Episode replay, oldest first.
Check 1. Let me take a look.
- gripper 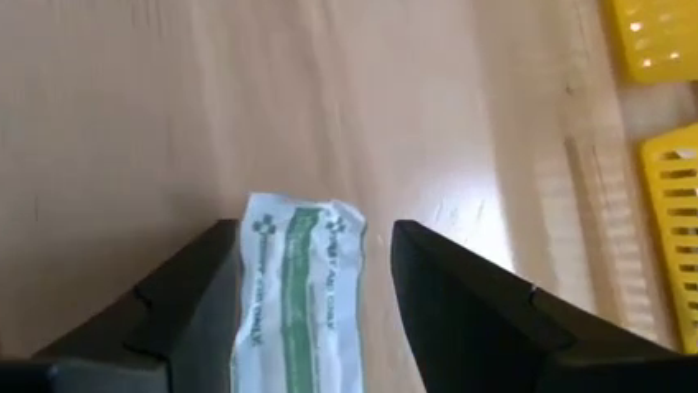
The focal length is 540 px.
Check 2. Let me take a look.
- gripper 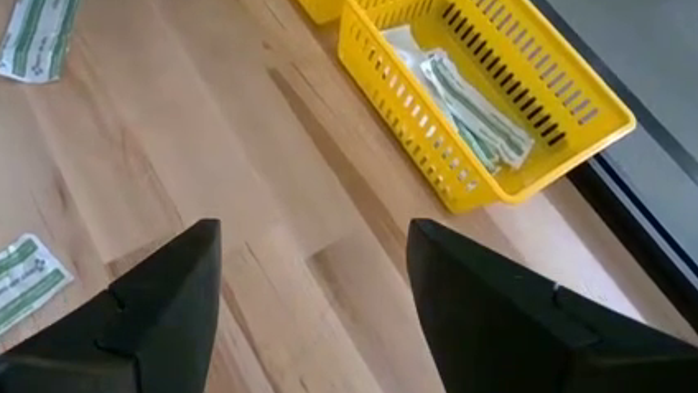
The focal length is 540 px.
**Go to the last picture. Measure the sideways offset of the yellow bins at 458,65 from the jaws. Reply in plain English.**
11.5 cm to the right to line up with the yellow bins at 458,65.

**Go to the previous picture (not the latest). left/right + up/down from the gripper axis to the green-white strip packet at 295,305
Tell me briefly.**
It needs 0.6 cm to the left and 1.0 cm down.

